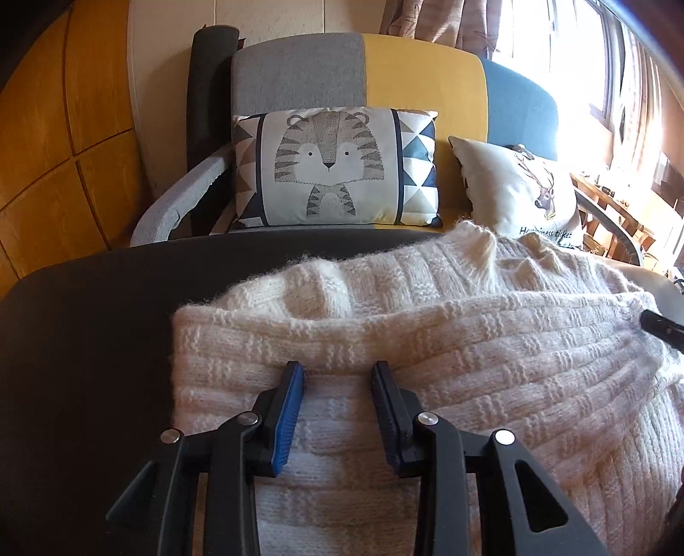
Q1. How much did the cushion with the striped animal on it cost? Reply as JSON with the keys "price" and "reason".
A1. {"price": null, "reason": "The photo does not show what the cushion cost."}

Q2. How far from the camera would you say the surface at [299, 303] is?
A2. Around 14.5 cm.

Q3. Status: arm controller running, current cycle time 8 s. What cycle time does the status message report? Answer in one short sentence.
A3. The reported cycle time is 8 s.

Q4. How far into the scene is the tiger cushion near [334, 167], counting from the camera?
A4. Around 54.1 cm.

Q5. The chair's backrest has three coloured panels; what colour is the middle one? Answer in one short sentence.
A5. The middle panel is yellow.

Q6. Farther one, the surface at [293, 177] or the cream knit sweater near [449, 342]?
A6. The surface at [293, 177].

Q7. Which one is more in the foreground, the surface at [302, 276] or the surface at [543, 179]?
A7. The surface at [302, 276].

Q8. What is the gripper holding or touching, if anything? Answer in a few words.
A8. Pale knitted fabric

